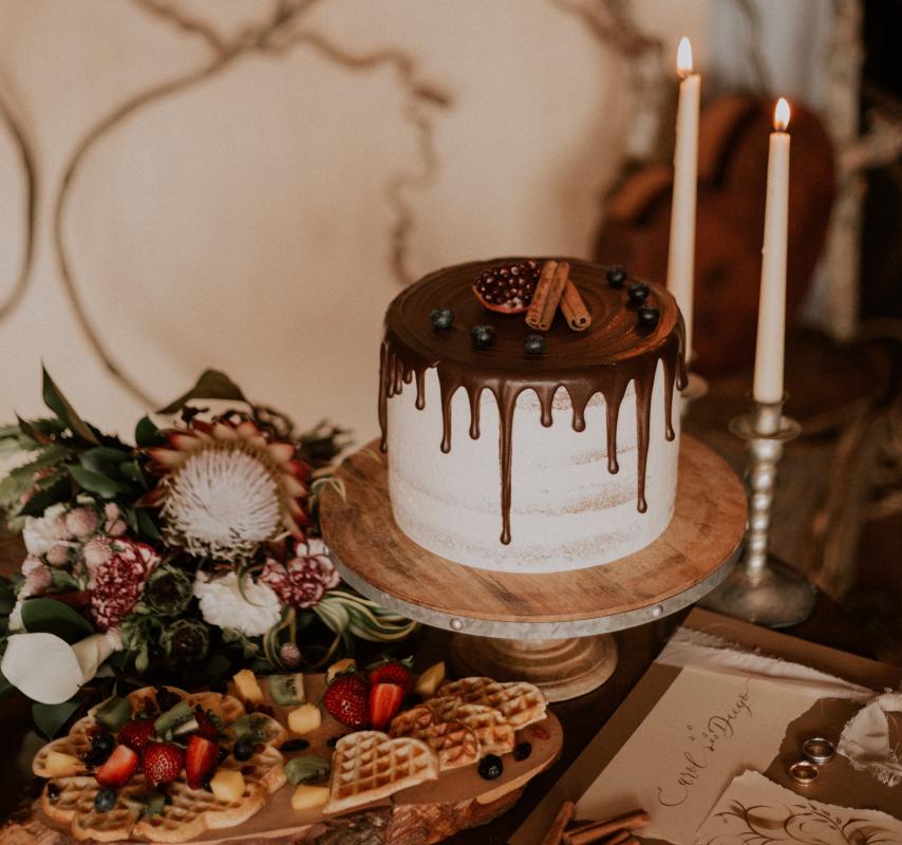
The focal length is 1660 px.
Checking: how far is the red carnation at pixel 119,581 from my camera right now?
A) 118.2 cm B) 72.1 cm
A) 118.2 cm
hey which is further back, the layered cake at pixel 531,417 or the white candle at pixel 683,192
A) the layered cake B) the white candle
B) the white candle
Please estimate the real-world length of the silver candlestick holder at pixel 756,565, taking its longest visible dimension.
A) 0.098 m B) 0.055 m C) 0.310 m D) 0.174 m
D) 0.174 m
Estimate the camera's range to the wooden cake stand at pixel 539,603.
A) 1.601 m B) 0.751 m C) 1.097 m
C) 1.097 m
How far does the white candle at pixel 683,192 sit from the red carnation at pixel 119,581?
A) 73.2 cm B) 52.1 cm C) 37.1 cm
B) 52.1 cm
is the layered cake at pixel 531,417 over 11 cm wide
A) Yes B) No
A) Yes
